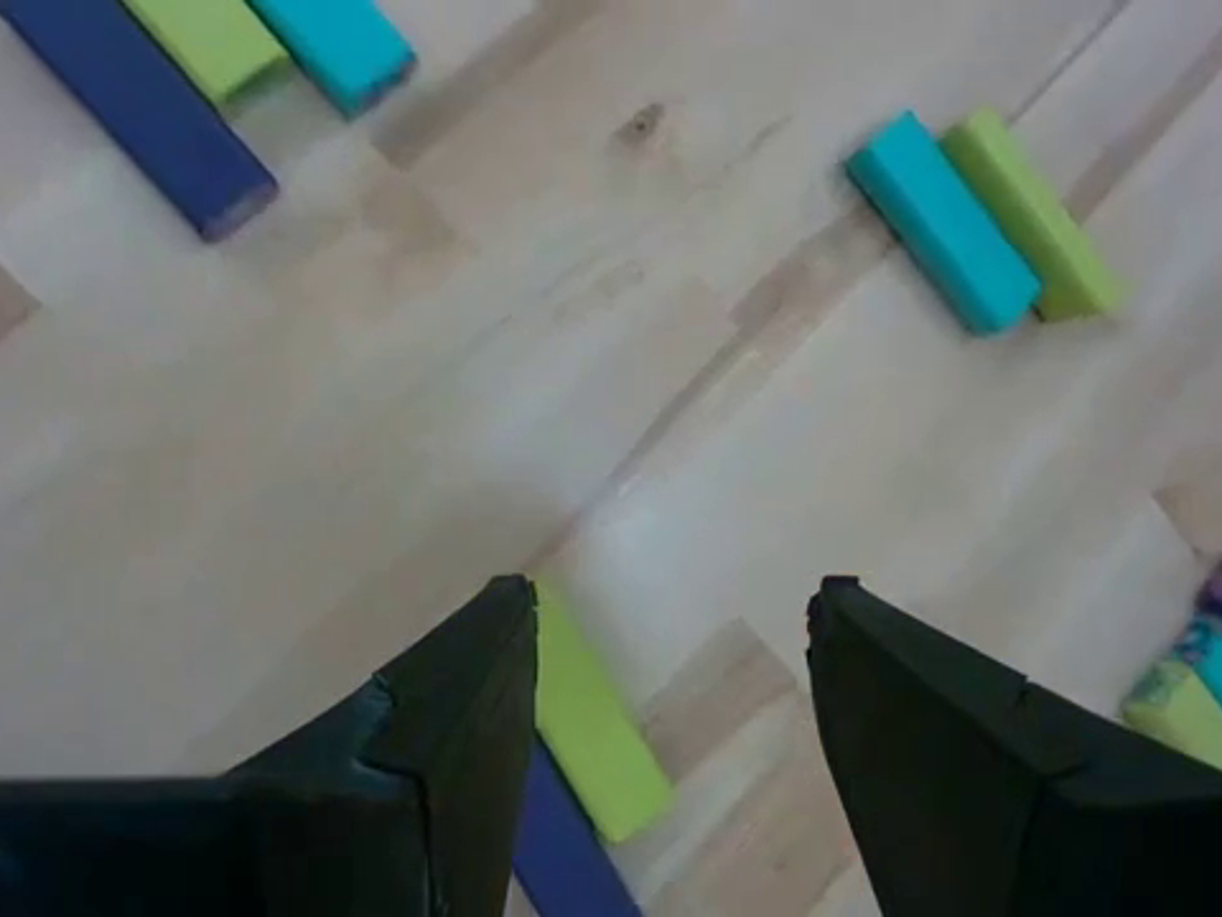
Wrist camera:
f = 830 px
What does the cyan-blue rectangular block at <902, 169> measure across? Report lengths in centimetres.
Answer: 2.6 centimetres
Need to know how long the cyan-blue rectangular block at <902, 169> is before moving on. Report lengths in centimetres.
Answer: 7.7 centimetres
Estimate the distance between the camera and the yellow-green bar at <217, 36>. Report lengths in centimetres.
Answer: 21.5 centimetres
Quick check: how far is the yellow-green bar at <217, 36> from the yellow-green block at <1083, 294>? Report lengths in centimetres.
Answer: 27.0 centimetres
